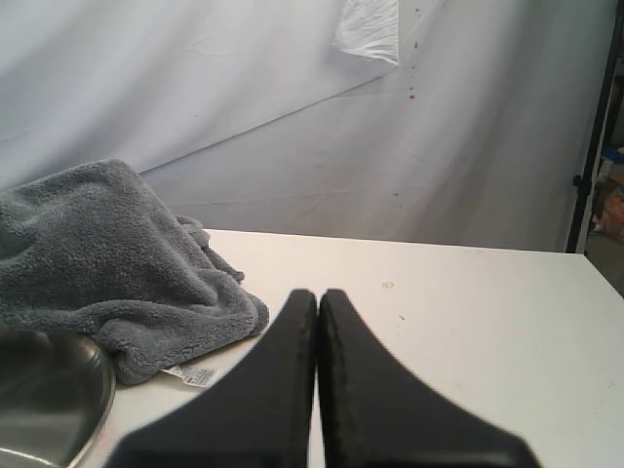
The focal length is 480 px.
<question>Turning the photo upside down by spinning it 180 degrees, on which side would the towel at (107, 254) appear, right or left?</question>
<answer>right</answer>
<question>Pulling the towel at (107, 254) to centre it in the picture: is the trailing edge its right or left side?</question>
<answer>left</answer>
